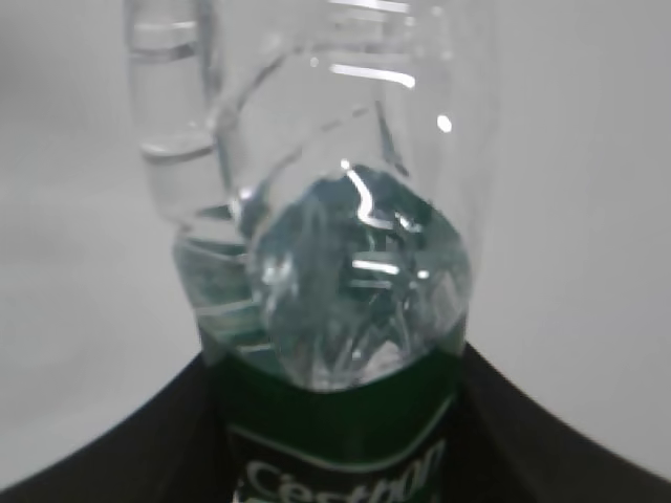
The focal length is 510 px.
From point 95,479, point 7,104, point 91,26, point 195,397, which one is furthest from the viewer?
point 91,26

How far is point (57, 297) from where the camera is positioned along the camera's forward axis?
0.793ft

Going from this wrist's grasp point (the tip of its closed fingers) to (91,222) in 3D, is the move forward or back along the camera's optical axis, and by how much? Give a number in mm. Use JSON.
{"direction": "forward", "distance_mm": 138}

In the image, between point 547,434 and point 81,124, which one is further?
point 81,124

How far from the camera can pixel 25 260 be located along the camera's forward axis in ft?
0.747

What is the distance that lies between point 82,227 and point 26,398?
0.081 meters

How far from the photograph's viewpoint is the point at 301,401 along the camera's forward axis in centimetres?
7.7

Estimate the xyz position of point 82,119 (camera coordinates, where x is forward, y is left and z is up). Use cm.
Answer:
(25.4, 12.5, 5.5)

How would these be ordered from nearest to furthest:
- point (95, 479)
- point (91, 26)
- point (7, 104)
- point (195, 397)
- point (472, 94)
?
point (95, 479)
point (195, 397)
point (7, 104)
point (91, 26)
point (472, 94)

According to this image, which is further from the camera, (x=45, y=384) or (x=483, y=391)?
(x=45, y=384)

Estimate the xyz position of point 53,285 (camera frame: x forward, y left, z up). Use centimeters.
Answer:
(24.1, 13.2, -2.5)

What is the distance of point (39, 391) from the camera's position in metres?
0.233

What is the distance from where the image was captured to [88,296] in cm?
25.7

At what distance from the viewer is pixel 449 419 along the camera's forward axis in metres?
0.094

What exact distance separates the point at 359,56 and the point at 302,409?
308 millimetres

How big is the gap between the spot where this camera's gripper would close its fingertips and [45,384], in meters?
0.180

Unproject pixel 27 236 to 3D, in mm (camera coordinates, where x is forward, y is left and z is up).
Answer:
(229, 137, -2)

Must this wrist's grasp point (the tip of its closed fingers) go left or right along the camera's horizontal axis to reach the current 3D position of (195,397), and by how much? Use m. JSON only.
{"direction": "left", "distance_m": 0.022}

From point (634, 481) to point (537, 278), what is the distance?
0.379m

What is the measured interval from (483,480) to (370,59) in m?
0.314

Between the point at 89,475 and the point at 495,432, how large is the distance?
54 mm

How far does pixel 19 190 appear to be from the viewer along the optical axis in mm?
225

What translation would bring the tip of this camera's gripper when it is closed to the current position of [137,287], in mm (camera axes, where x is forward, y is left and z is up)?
(165, 110, -5)

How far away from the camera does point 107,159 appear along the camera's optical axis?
0.268 metres

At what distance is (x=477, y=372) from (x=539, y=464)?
0.027m

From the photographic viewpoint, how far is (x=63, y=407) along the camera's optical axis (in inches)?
9.64
